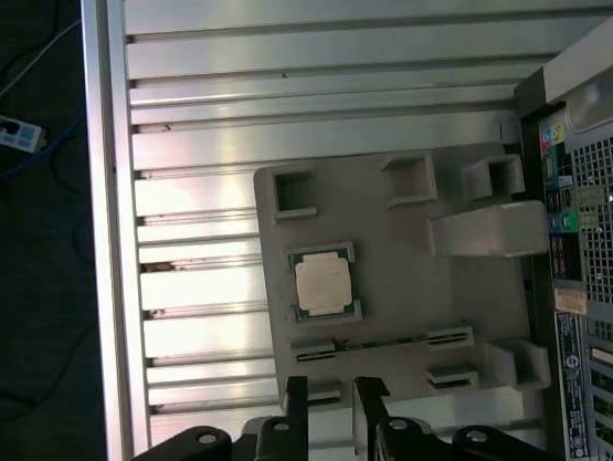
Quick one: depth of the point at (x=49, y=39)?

1181mm

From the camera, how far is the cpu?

351mm

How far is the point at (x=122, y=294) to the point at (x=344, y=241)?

192mm

